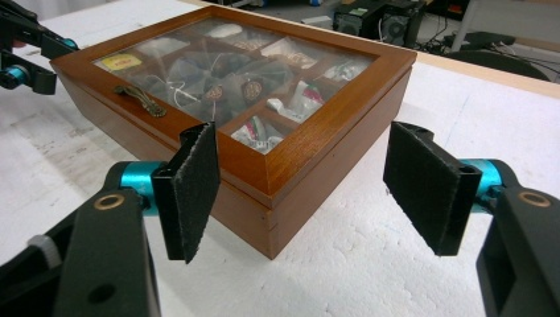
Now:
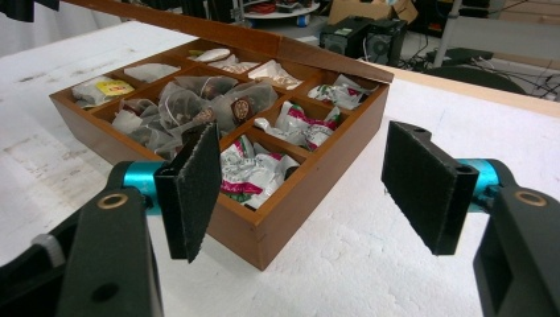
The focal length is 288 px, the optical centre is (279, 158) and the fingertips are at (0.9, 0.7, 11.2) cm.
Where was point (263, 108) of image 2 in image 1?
[276, 88]
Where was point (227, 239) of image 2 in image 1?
[237, 226]
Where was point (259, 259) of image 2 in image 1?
[269, 248]
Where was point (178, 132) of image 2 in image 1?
[186, 111]
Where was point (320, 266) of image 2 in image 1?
[332, 257]
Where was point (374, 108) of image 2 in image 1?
[394, 94]
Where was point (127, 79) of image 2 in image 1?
[134, 54]
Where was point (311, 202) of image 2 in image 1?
[324, 190]
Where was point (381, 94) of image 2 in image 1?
[401, 78]
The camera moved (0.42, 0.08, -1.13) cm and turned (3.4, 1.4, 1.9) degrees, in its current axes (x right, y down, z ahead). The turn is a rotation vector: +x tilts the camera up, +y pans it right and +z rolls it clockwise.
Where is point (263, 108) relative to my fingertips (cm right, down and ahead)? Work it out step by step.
Match in image 1: (276, 88)
Lens distortion: small
With the camera's turn undone = (276, 88) rotated by (-3.4, -1.4, -1.9) degrees = (267, 106)
Disparity in x = 267 - 263 = 4 px, too small to triangulate
Depth by eye ≈ 23.9 cm
Right of the camera = (x - centre x) * depth / focal length = (263 - 279) * 23.9 / 288 = -1.3 cm
Down from the camera = (y - centre y) * depth / focal length = (108 - 158) * 23.9 / 288 = -4.1 cm
Offset = (right, down, depth) - fingertips = (-1.3, -4.1, 23.9) - (0.9, 0.7, 11.2) = (-2.2, -4.8, 12.7) cm
If I closed now, would that point be between the fingertips? no
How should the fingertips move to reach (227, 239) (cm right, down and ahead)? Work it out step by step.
Match in image 1: (237, 226)
Lens distortion: small
With the camera's turn undone = (237, 226) rotated by (-3.4, -1.4, -1.9) degrees = (232, 246)
Disparity in y = 246 - 239 = 7 px, too small to triangulate
Depth by eye ≈ 18.7 cm
Right of the camera = (x - centre x) * depth / focal length = (227 - 279) * 18.7 / 288 = -3.4 cm
Down from the camera = (y - centre y) * depth / focal length = (239 - 158) * 18.7 / 288 = 5.3 cm
Offset = (right, down, depth) - fingertips = (-3.4, 5.3, 18.7) - (0.9, 0.7, 11.2) = (-4.3, 4.6, 7.5) cm
If I closed now, would that point be between the fingertips? no
